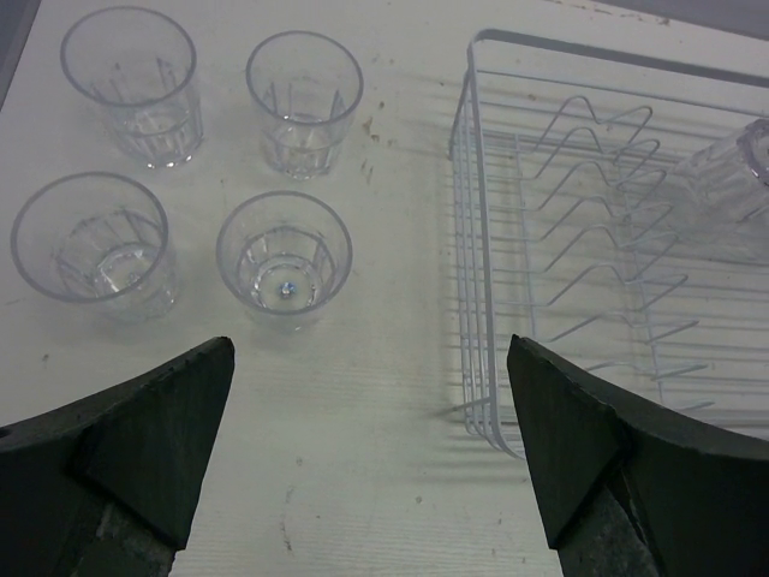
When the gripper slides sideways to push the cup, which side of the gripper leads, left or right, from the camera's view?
left
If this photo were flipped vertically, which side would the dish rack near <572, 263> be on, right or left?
right
